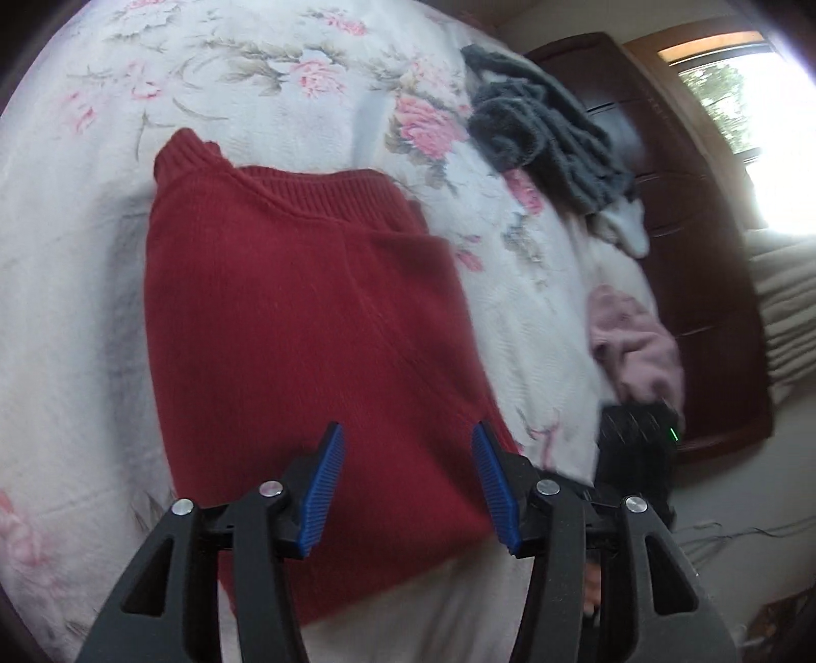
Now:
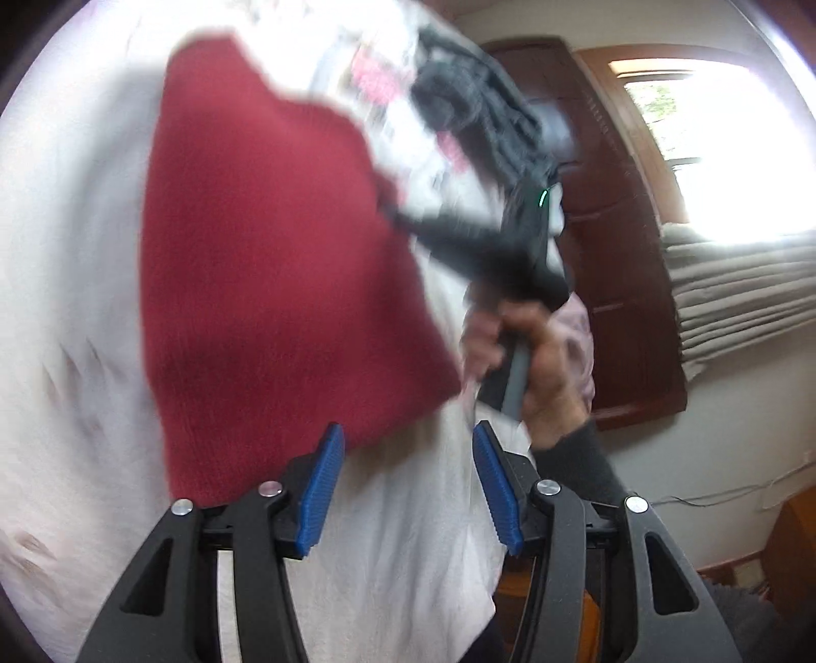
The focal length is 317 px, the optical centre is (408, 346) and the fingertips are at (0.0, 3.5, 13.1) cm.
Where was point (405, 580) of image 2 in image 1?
[458, 649]
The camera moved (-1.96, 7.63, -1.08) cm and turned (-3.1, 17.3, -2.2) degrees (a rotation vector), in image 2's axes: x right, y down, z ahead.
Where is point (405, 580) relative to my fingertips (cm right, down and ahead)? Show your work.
Same point in image 1: (458, 649)
Lens distortion: too large to triangulate
Estimated depth ≈ 23.6 cm
Right of the camera ≈ -0.4 cm
Down from the camera ≈ 21.8 cm
Offset = (right, down, depth) - fingertips = (-0.4, 21.8, 23.6) - (0.0, 3.5, 13.1) = (-0.4, 18.3, 10.5) cm
Between the fingers? no
